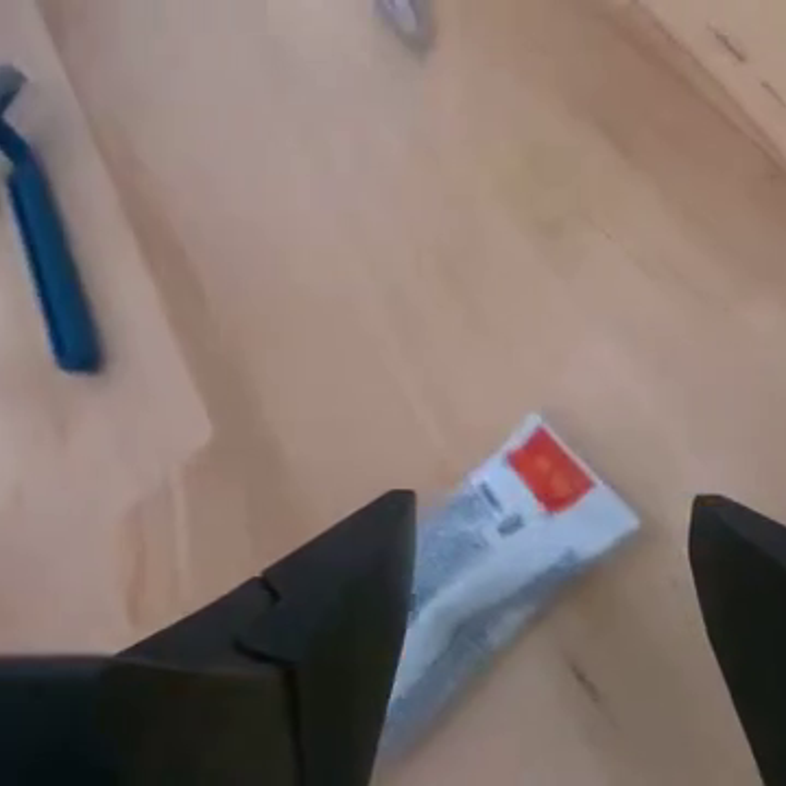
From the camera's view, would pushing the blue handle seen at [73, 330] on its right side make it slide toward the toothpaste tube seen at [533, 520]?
no

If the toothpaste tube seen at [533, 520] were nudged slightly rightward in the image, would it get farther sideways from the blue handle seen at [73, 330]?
yes

